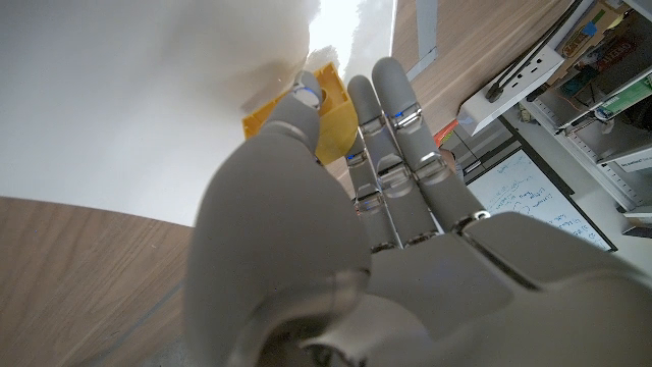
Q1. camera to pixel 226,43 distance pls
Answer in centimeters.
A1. Somewhere near 10.6 centimeters.

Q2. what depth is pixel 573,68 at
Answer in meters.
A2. About 1.242 meters from the camera.

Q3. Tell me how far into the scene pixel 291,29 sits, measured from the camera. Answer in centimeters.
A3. Approximately 11.7 centimeters.

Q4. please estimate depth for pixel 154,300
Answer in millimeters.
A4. It's roughly 363 millimeters from the lens.

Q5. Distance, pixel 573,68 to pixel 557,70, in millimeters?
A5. Somewhere around 80 millimeters.

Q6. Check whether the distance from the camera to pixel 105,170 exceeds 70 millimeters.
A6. Yes.

